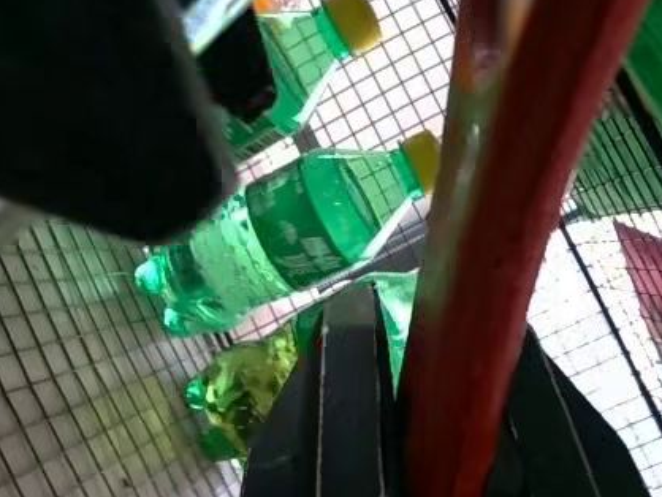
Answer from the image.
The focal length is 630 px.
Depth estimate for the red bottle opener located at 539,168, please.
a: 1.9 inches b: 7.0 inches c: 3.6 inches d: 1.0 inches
a
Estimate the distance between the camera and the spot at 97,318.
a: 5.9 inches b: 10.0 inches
b
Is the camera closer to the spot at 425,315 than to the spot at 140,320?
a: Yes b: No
a
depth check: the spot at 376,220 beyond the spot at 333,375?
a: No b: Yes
b
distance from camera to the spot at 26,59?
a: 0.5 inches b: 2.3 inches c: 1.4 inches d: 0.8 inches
c
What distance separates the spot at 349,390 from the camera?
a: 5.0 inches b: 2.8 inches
b
